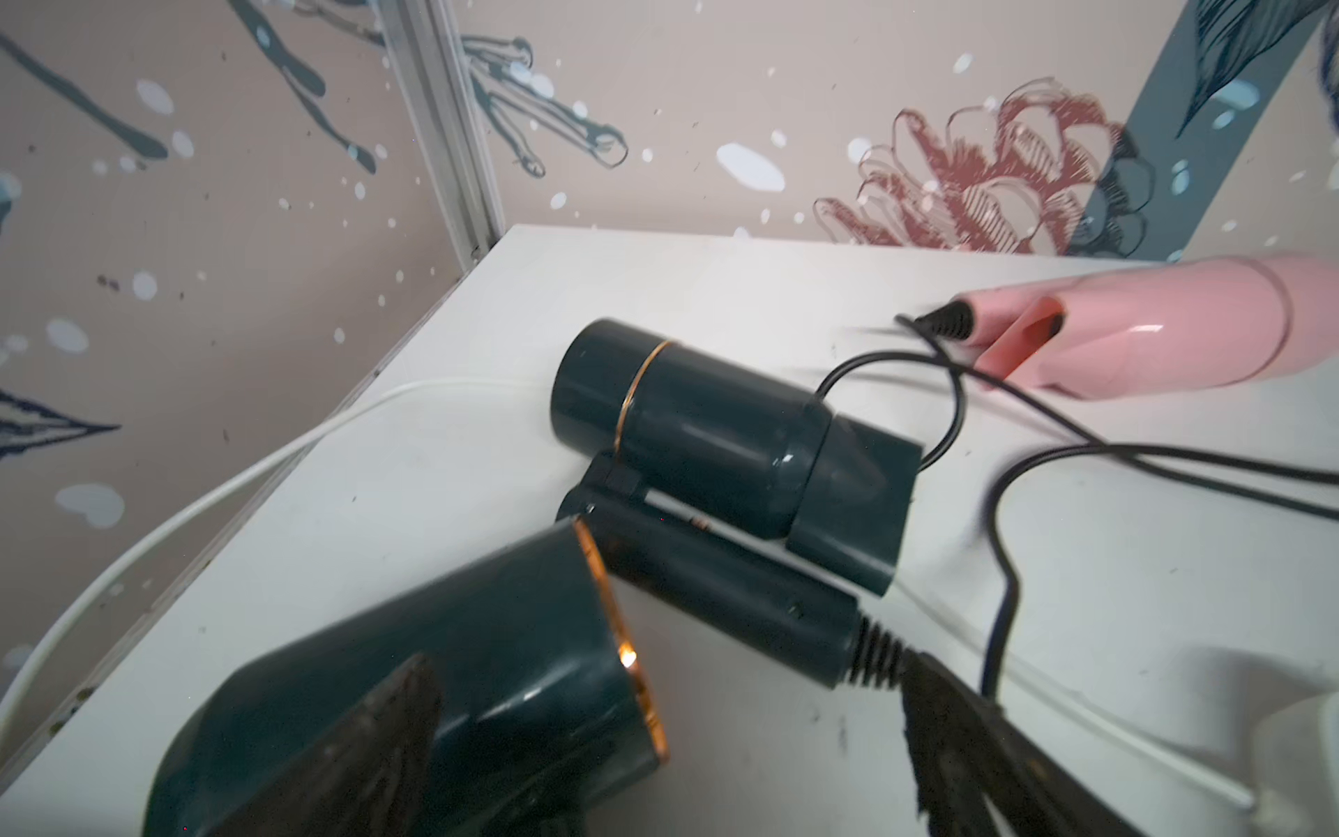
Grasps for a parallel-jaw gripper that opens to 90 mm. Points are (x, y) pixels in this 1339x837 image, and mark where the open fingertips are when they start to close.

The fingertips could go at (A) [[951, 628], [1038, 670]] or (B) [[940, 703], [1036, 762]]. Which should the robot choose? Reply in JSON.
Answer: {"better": "A", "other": "misses"}

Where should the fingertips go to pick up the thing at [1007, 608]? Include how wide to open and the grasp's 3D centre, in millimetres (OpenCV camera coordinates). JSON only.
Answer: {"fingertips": [[959, 605], [1045, 655]], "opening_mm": 30, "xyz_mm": [132, 81, 185]}

